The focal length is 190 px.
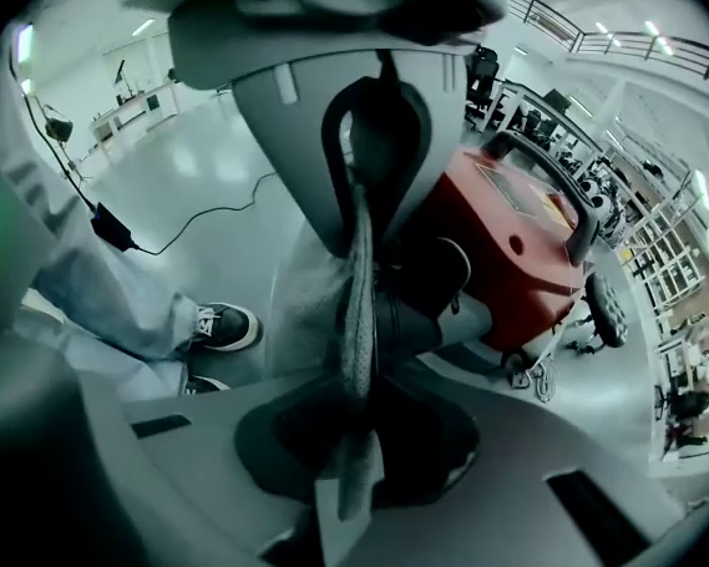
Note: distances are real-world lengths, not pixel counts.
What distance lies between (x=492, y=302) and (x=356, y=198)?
105 millimetres

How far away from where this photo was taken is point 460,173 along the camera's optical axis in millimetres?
102

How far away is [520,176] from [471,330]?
0.181 metres

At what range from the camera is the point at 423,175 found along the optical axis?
0.083 m

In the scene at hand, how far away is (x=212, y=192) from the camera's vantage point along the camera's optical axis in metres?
0.624

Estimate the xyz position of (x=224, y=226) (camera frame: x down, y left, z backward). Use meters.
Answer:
(-0.195, 0.457, -0.572)

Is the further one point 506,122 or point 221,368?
point 506,122

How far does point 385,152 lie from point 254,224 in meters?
0.631

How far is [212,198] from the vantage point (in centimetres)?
61.2

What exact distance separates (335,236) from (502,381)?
0.679 feet

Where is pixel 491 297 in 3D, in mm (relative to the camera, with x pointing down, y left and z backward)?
(10, -85, -101)

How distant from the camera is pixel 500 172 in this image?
12.7cm

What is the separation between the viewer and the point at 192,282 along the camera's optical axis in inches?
19.08

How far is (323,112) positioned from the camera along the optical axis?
49 mm

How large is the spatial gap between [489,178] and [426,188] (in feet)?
0.243

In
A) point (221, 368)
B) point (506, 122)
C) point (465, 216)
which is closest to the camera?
point (465, 216)

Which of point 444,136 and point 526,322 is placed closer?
point 444,136

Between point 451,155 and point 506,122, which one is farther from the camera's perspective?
point 506,122

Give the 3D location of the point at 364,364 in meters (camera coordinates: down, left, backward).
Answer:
(0.044, -0.005, -0.099)

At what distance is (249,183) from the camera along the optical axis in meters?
0.659

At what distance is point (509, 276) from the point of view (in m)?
0.084

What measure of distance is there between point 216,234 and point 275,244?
0.753 feet

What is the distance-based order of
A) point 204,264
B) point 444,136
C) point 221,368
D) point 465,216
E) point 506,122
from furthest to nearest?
point 506,122, point 204,264, point 221,368, point 465,216, point 444,136
